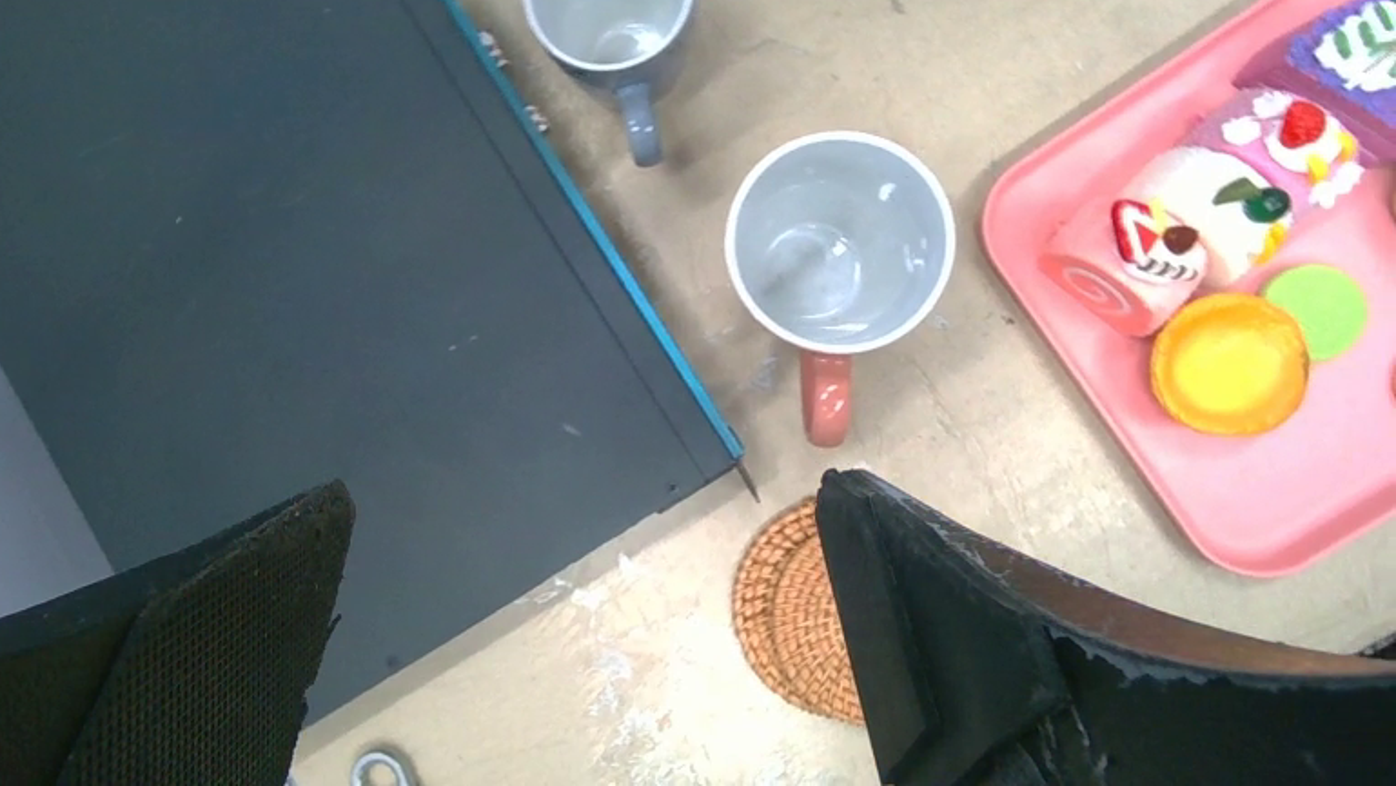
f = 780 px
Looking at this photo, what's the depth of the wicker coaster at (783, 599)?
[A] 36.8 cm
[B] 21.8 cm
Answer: [A] 36.8 cm
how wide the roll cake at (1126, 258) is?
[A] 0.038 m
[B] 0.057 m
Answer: [B] 0.057 m
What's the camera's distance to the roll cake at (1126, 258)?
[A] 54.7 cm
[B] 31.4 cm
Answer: [B] 31.4 cm
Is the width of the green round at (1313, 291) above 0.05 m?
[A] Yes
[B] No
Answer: [B] No
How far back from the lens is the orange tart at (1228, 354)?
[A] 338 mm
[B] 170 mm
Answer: [A] 338 mm
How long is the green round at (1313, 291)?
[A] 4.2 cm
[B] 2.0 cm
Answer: [A] 4.2 cm
